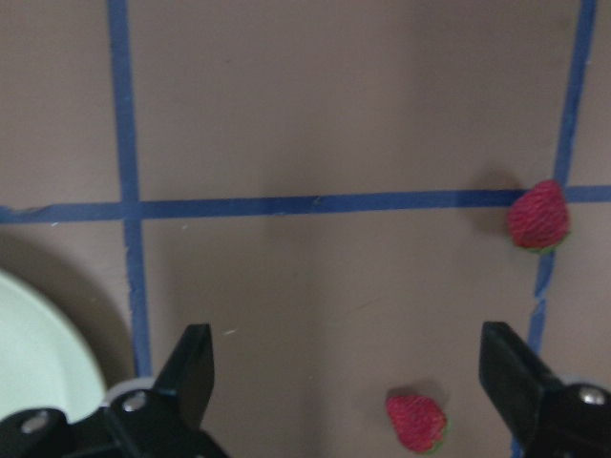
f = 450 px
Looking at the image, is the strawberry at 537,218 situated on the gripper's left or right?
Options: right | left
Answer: right
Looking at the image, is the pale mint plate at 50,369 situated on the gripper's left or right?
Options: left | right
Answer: left
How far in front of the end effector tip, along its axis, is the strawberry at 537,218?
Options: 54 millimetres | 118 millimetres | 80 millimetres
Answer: 80 millimetres
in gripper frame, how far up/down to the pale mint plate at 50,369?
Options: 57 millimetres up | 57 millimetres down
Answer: 57 millimetres down
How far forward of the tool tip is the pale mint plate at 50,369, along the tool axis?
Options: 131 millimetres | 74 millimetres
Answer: 74 millimetres
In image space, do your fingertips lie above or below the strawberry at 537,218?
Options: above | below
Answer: below
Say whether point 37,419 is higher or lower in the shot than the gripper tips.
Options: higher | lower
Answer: lower
